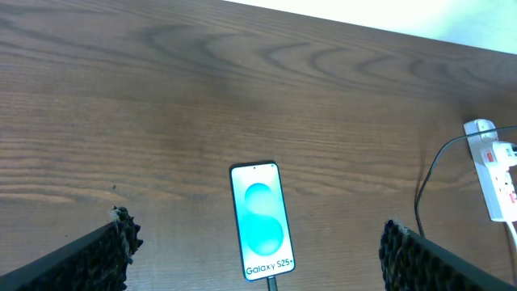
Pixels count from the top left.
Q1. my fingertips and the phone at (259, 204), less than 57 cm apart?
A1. yes

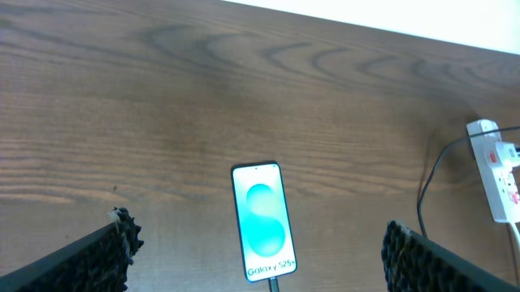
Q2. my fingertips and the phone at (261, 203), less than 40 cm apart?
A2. yes

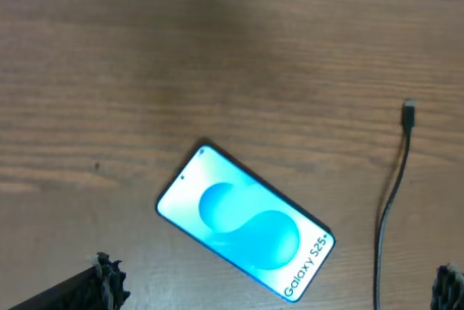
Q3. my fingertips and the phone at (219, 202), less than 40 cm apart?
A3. yes

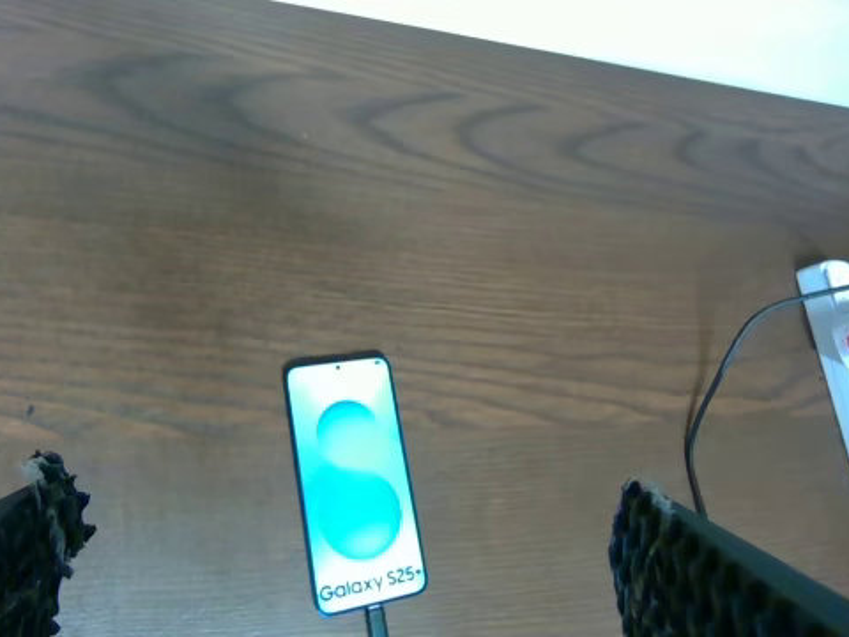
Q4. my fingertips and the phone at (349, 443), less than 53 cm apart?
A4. yes

